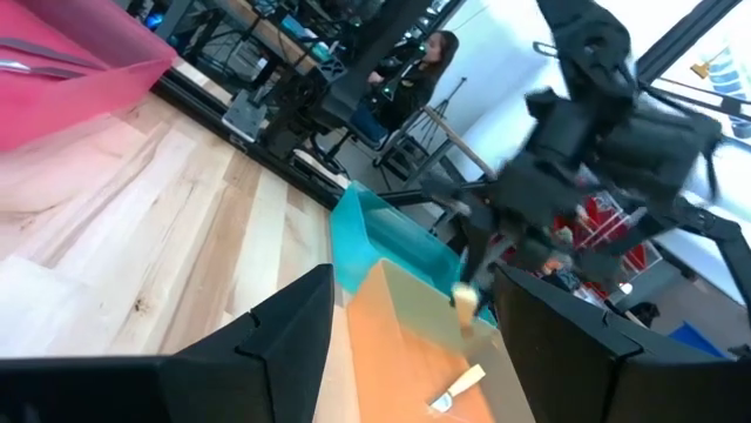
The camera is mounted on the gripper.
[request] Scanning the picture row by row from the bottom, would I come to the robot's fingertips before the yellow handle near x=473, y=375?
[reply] No.
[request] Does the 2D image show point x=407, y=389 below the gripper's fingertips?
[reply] Yes.
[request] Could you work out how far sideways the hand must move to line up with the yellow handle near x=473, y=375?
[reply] Around 11 centimetres right.
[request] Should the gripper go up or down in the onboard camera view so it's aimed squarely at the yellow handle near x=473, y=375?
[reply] Down, toward the yellow handle near x=473, y=375.
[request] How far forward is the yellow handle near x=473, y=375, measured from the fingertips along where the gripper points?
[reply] Approximately 30 centimetres.
